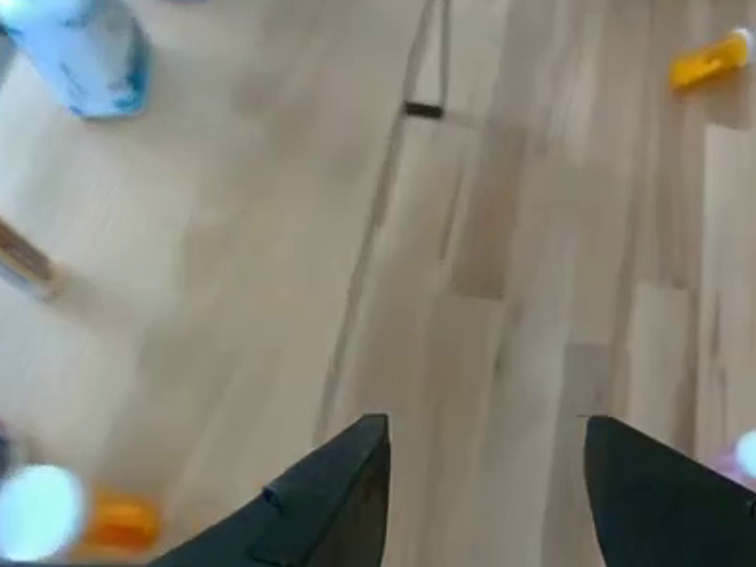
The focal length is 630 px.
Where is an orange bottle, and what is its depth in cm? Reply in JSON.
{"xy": [728, 54], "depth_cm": 48.0}
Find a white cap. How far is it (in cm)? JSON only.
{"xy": [35, 512], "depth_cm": 17.4}
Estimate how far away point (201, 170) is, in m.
0.278
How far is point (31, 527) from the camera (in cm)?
17.2
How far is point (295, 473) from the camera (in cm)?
8.1
